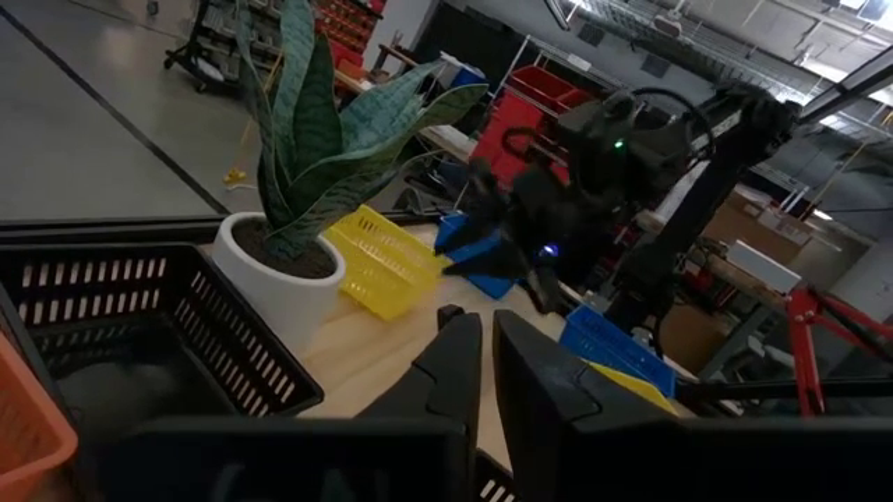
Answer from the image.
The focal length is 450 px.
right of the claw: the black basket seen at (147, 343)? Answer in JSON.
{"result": false}
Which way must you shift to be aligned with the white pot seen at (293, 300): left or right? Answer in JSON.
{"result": "left"}
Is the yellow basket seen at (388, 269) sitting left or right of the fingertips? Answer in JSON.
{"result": "left"}
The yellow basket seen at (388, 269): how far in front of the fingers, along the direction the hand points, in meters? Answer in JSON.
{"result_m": 0.314}
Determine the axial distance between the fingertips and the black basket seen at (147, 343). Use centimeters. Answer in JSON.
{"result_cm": 15.1}
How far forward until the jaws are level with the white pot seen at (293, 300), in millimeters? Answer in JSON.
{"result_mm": 175}
